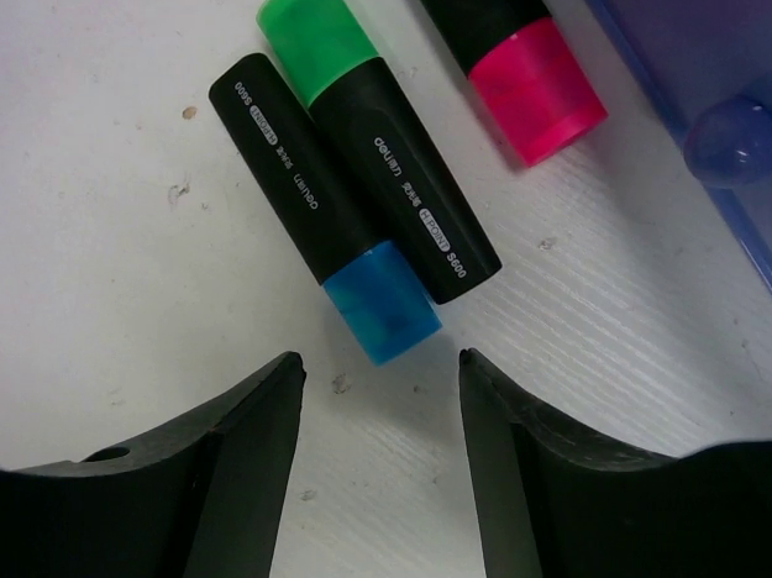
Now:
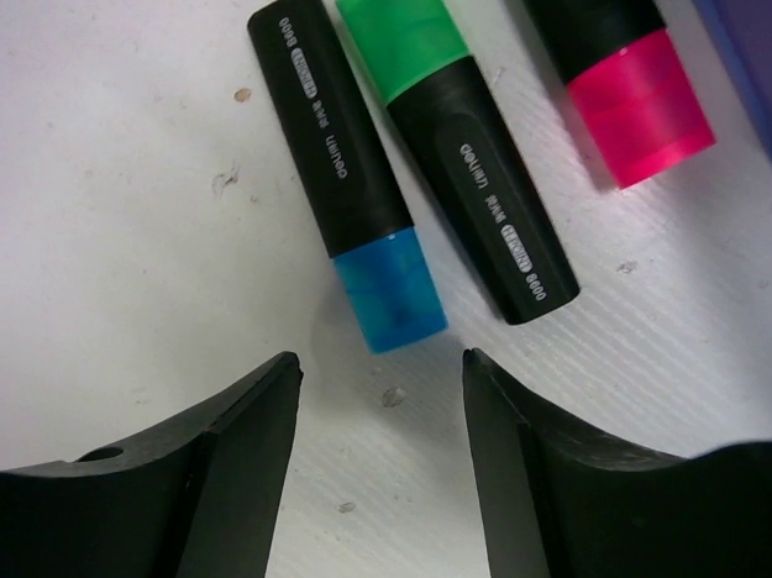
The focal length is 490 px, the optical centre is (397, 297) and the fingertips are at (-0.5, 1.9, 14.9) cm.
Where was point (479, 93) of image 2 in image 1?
[388, 89]
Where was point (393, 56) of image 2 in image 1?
[310, 63]
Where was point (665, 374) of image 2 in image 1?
[595, 345]
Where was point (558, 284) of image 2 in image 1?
[477, 261]
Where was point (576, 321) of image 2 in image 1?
[504, 298]
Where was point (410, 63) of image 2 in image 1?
[325, 68]
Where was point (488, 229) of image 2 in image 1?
[407, 213]
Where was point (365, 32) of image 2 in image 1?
[284, 47]
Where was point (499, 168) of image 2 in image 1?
[412, 157]
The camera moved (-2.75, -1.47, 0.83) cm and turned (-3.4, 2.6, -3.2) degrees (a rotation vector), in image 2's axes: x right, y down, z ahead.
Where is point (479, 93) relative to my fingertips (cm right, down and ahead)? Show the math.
In image 1: (388, 89)
Lens distortion: small
Corrected for the turn = (388, 89) rotated by (3.4, -2.6, 3.2) degrees = (378, 53)
Parallax in x = 378 - 479 = -101 px
Pixels from centre = 378 - 397 = -19 px
Depth = (focal length * move right - pixels from centre * move ahead) / parallax = (490 * (-2.75) - (-19) * 0.83) / (-101) = (-1347.5 - (-15.77)) / (-101) = -1331.73 / (-101) = 13.2 cm
Right of the camera = (x - centre x) * depth / focal length = (479 - 397) * 13.2 / 490 = 2.2 cm
Down from the camera = (y - centre y) * depth / focal length = (93 - 297) * 13.2 / 490 = -5.5 cm
Offset = (right, down, depth) - fingertips = (2.2, -5.5, 13.2) - (-0.5, 1.9, 14.9) = (2.7, -7.4, -1.7) cm
Is that point where the fingertips would close? no
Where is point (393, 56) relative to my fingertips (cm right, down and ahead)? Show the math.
In image 1: (310, 63)
Lens distortion: small
Corrected for the turn = (310, 63) rotated by (3.4, -2.6, 3.2) degrees = (298, 19)
Parallax in x = 298 - 393 = -95 px
Pixels from centre = 298 - 397 = -99 px
Depth = (focal length * move right - pixels from centre * move ahead) / parallax = (490 * (-2.75) - (-99) * 0.83) / (-95) = (-1347.5 - (-82.17)) / (-95) = -1265.33 / (-95) = 13.3 cm
Right of the camera = (x - centre x) * depth / focal length = (393 - 397) * 13.3 / 490 = -0.1 cm
Down from the camera = (y - centre y) * depth / focal length = (56 - 297) * 13.3 / 490 = -6.5 cm
Offset = (right, down, depth) - fingertips = (-0.1, -6.5, 13.3) - (-0.5, 1.9, 14.9) = (0.4, -8.4, -1.6) cm
Is that point where the fingertips would close? no
